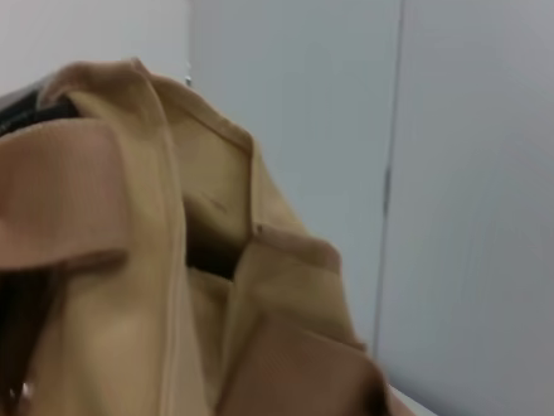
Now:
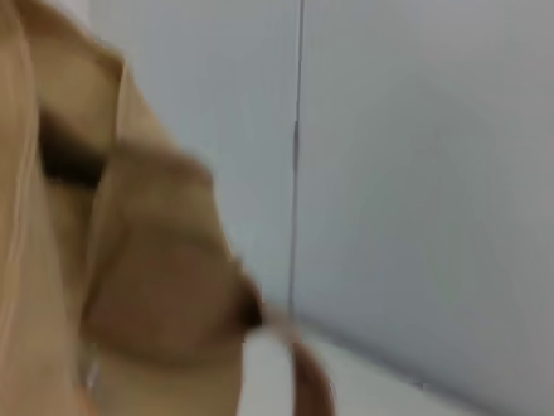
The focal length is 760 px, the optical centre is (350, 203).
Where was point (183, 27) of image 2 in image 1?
[276, 60]
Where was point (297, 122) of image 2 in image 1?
[386, 160]
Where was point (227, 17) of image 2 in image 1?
[320, 53]
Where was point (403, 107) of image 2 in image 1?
[496, 152]
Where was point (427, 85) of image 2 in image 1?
[522, 131]
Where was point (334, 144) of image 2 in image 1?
[422, 183]
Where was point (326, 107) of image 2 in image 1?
[416, 147]
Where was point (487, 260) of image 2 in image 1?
out of view
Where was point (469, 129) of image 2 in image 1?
out of view
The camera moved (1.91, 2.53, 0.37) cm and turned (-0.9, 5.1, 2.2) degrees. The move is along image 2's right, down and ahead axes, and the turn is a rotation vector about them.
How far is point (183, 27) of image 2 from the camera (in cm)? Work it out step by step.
Match in image 1: (276, 60)
Lens distortion: small
Without the rotation = (276, 60) rotated by (0.9, -5.1, -2.2) degrees = (201, 50)
Disparity in y = 50 - 27 = 23 px
Pixels from centre = 50 - 203 = -153 px
Depth = (focal length * move down - pixels from centre * move ahead) / disparity = (760 * 2.53 - (-153) * 0.37) / 23 = (1922.8 - (-56.61)) / 23 = 1979.41 / 23 = 86.1 cm
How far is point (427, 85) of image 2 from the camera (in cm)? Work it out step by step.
Match in image 1: (522, 131)
Lens distortion: small
Without the rotation = (522, 131) rotated by (0.9, -5.1, -2.2) degrees = (449, 115)
Disparity in y = 115 - 85 = 30 px
Pixels from centre = 115 - 203 = -88 px
Depth = (focal length * move down - pixels from centre * move ahead) / disparity = (760 * 2.53 - (-88) * 0.37) / 30 = (1922.8 - (-32.56)) / 30 = 1955.36 / 30 = 65.2 cm
